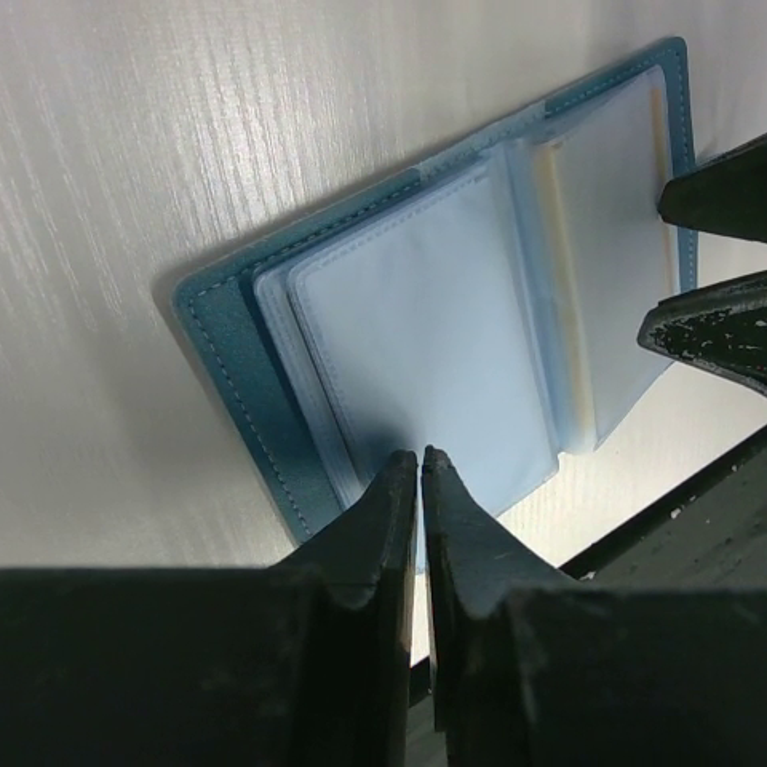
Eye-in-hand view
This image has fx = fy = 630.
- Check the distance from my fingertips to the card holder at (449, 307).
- About 0.038 meters
